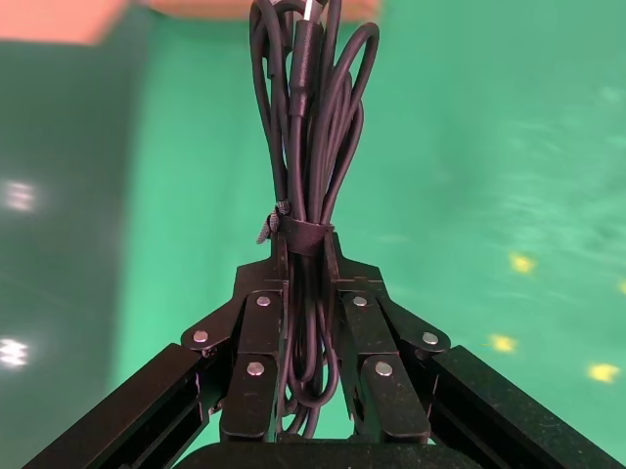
**Question:** Quick one: depth of pixel x=462, y=112? Answer in a sentence.
**Answer:** By my estimate, pixel x=462, y=112 is 30.7 cm from the camera.

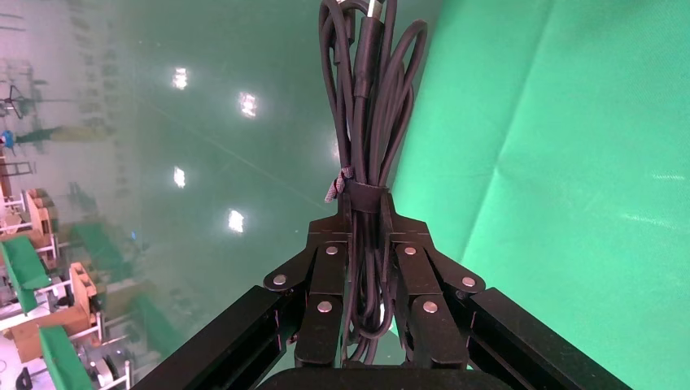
**Question:** Quick one: depth of pixel x=624, y=27? Answer in a sentence.
**Answer:** By my estimate, pixel x=624, y=27 is 29.7 cm from the camera.

